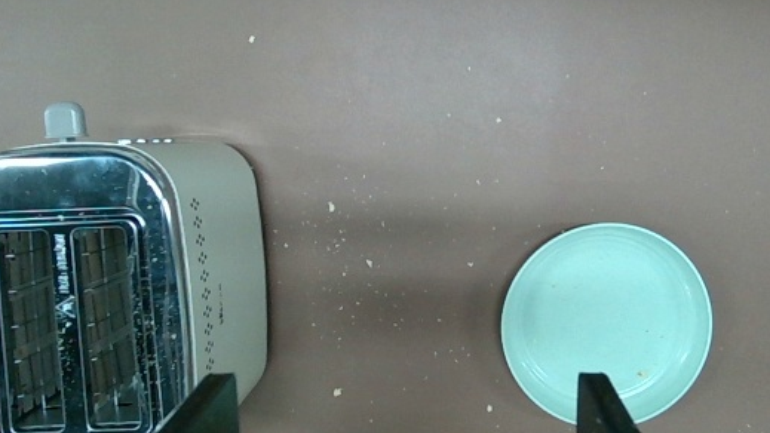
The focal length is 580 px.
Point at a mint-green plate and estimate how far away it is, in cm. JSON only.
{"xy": [610, 301], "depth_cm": 55.4}
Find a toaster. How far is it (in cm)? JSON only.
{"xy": [116, 288], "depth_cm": 40.8}
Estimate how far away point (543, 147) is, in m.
0.552
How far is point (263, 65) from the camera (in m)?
0.549
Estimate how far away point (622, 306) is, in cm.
55.4
